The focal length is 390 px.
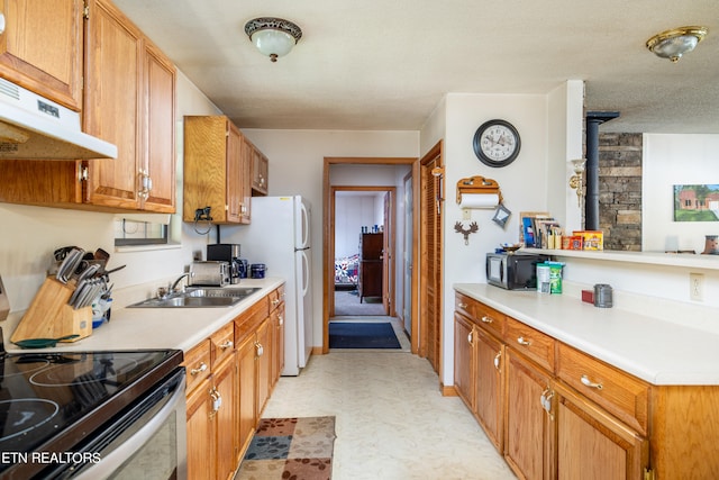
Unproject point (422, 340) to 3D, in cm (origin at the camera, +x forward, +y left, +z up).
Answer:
(411, -67, -106)

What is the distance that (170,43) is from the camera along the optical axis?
2279 millimetres

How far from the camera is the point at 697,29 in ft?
6.77

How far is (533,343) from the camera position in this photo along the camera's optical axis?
1.78 meters

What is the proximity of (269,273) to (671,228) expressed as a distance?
4.35 metres

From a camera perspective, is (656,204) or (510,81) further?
(656,204)

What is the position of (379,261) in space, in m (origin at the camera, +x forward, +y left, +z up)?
(7.22, -0.37, -0.40)

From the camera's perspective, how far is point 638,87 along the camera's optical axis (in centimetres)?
293

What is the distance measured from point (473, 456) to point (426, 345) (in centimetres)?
181

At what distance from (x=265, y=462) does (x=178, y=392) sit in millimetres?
1273

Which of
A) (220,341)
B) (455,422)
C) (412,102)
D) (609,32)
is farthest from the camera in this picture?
(412,102)

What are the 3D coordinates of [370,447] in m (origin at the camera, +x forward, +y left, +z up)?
(2.35, -0.06, -1.26)

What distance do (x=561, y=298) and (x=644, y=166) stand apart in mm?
2892

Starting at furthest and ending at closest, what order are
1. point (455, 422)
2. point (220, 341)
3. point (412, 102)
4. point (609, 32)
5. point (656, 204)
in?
point (656, 204) > point (412, 102) > point (455, 422) > point (609, 32) > point (220, 341)

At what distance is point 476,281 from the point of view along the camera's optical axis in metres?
3.13

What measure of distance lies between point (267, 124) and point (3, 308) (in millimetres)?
3030

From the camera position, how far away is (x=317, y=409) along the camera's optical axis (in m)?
2.84

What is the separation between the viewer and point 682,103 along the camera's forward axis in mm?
3326

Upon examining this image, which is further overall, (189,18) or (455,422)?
(455,422)

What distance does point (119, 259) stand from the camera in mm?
2051

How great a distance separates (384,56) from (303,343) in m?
2.52

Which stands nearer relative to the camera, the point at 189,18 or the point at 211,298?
the point at 189,18

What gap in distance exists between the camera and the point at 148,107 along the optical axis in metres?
1.71
